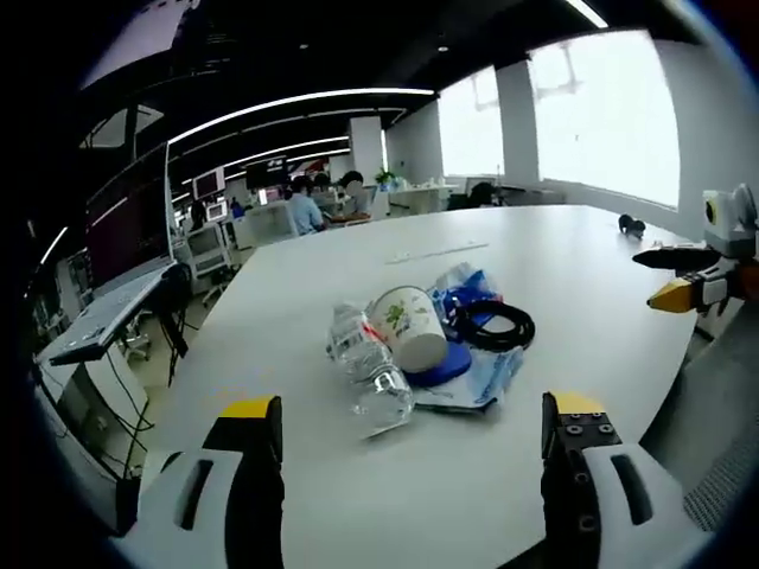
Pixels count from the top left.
Where the white strip at (372,89) currently is, that's where the bottle at (383,397) should go; what's the move in the camera's left/right, up/down and forward/back directions? Measure in cm. Positive means left and down and forward. Answer in JSON. Answer: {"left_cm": 49.9, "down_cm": -347.5, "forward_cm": 294.6}
In comparison to the white paper cup, how is the white strip placed relative to the camera: farther or closer? Answer in JSON. Answer: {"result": "farther"}
Compared with 3 cm, is the white paper cup narrower? Answer in JSON. Answer: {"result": false}
Vertically in the image, from the white paper cup to the white strip: up or down? Answer in JSON. Answer: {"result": "up"}
